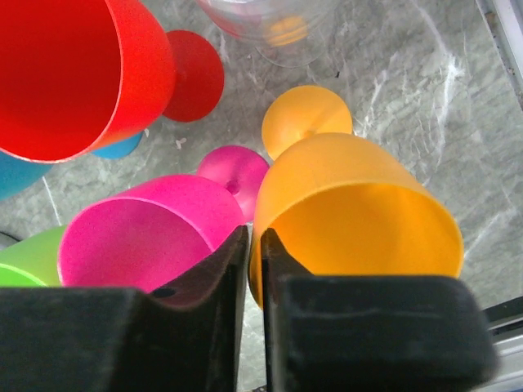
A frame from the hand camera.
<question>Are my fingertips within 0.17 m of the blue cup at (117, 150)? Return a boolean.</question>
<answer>False</answer>
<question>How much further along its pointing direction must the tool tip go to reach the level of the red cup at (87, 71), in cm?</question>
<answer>9.1 cm more.</answer>
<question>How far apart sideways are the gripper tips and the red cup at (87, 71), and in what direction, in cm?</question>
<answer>Estimate: 10.3 cm left.</answer>
